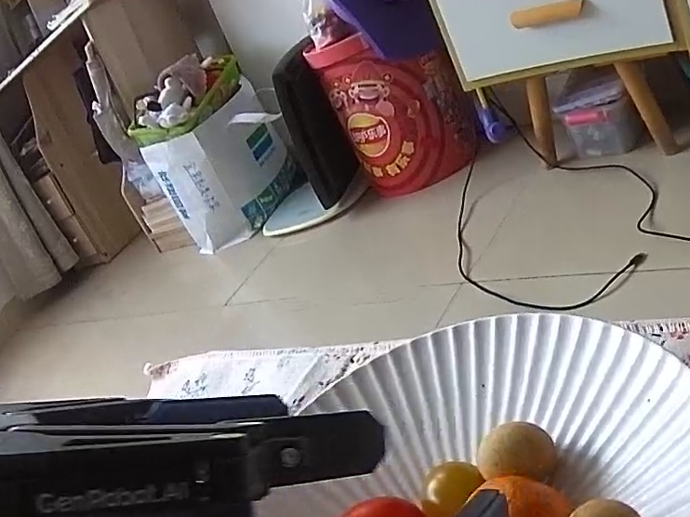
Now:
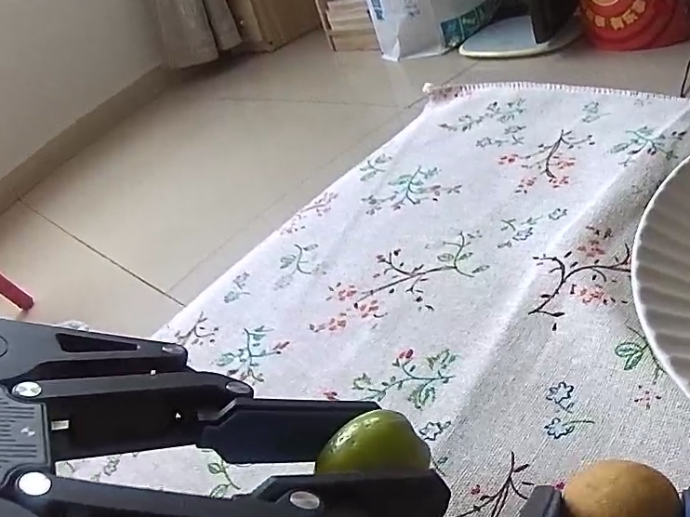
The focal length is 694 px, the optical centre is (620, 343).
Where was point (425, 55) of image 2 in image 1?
[236, 243]
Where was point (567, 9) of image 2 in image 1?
[350, 165]
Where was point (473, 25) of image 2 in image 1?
[272, 201]
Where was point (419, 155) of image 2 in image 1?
hidden
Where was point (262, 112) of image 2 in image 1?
[107, 332]
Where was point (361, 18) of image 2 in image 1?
[173, 217]
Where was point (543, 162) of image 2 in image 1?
hidden
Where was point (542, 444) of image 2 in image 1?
out of view
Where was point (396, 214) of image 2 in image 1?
out of view
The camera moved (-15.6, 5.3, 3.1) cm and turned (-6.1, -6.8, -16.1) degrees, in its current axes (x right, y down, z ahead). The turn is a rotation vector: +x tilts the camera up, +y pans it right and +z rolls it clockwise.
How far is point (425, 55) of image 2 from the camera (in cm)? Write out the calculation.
In image 1: (236, 243)
Lens distortion: too large to triangulate
Depth ≈ 142.5 cm
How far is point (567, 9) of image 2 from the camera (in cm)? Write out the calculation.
In image 1: (350, 165)
Lens distortion: too large to triangulate
Depth ≈ 125.9 cm
